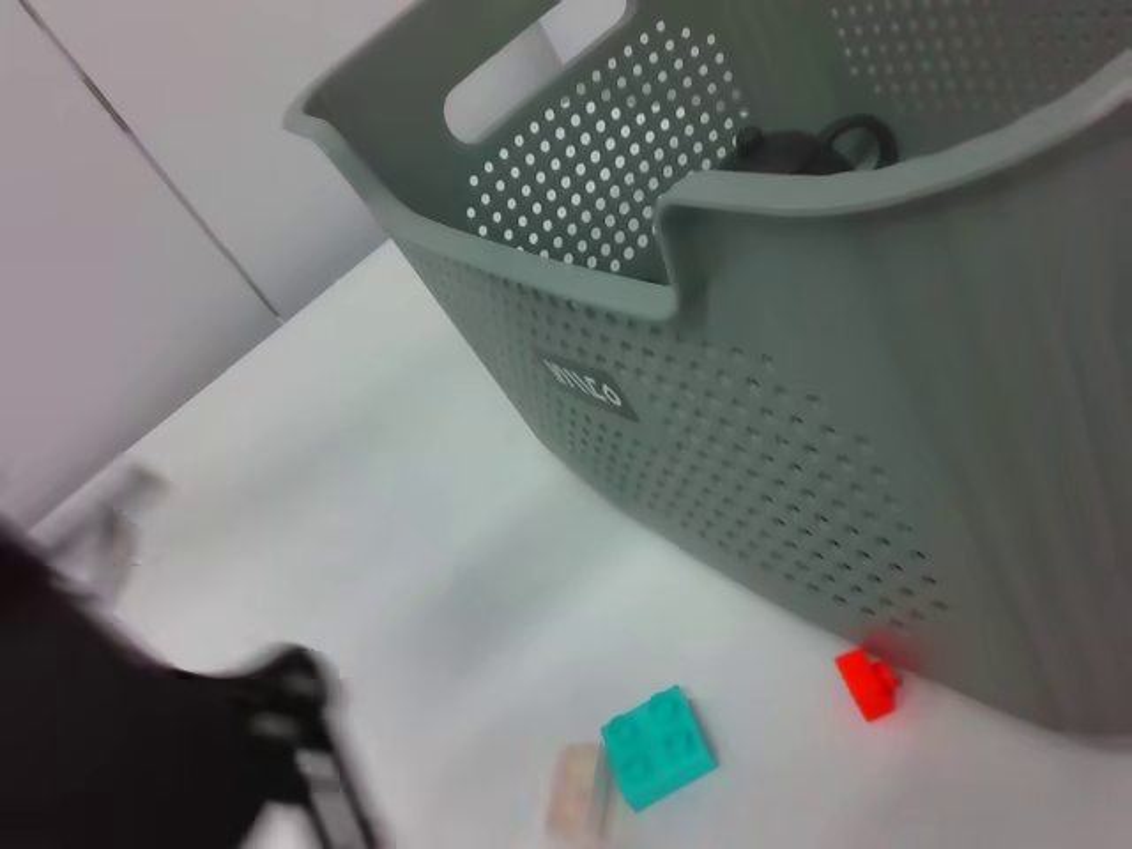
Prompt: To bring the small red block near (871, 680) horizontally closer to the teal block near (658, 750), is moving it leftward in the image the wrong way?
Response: no

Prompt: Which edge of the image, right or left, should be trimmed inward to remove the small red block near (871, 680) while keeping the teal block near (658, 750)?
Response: right

